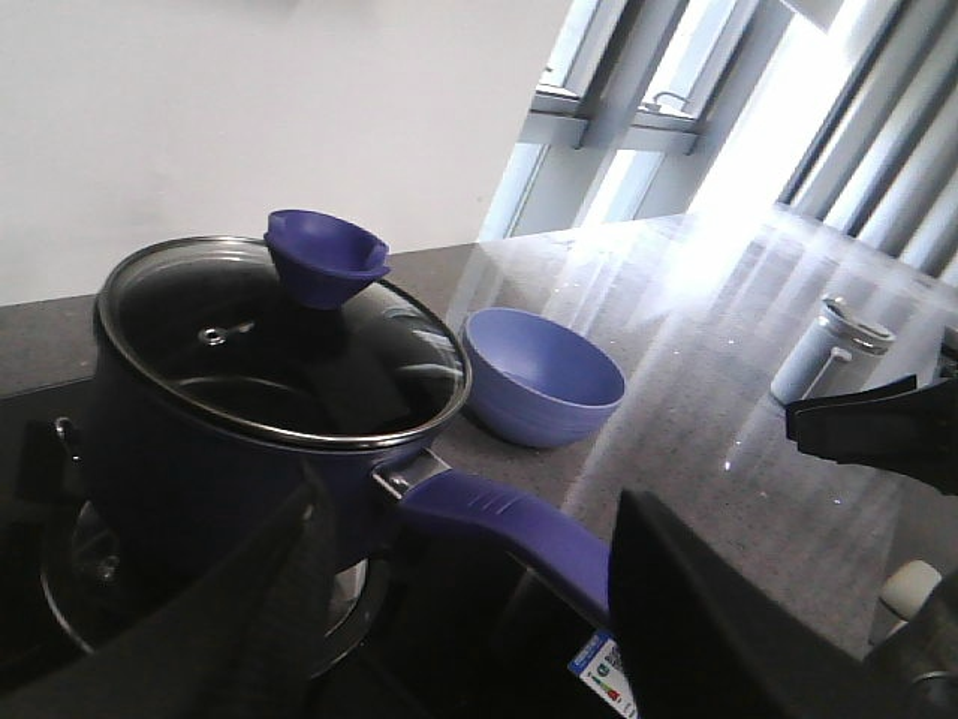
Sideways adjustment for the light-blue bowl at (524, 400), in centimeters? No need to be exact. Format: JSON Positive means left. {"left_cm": -4}
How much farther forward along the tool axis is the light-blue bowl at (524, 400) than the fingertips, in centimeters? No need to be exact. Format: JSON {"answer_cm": 41}
